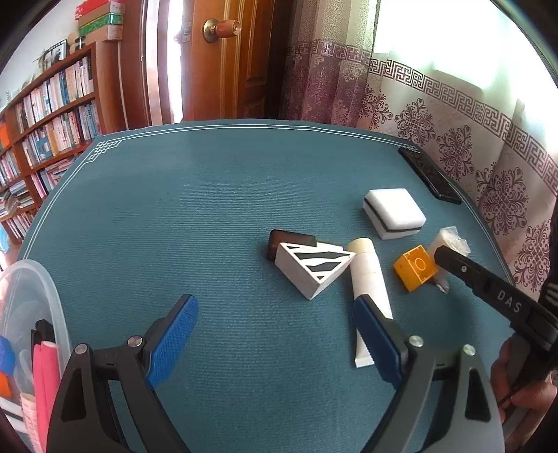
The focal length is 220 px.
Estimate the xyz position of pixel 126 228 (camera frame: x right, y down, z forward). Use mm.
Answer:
(-148, -9, 177)

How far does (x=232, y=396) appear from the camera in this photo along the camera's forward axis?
10.5cm

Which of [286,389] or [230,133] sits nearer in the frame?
[286,389]

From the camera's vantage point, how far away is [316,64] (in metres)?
0.43

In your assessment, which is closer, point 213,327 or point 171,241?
point 213,327

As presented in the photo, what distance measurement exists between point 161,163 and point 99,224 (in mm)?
123

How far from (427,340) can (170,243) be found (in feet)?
0.78

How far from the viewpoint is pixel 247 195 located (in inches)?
8.67

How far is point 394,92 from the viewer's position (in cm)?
34.8

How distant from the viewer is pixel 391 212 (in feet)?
0.60

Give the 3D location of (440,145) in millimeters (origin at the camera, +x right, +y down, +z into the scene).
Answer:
(390, -218, 355)

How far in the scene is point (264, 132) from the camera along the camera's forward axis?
0.33 meters

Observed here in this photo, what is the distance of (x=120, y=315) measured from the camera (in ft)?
0.41

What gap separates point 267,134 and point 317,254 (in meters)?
0.26

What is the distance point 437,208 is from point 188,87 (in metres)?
0.55

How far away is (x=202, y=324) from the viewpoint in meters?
0.13

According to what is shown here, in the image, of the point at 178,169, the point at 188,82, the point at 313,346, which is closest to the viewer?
the point at 313,346

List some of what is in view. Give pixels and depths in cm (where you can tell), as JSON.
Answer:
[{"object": "white tube", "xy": [368, 282], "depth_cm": 14.5}, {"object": "clear container", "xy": [31, 299]}, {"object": "striped wedge", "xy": [314, 269], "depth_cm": 13.6}, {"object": "white sponge", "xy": [394, 212], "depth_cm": 18.2}, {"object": "orange block", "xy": [415, 267], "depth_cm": 15.6}]
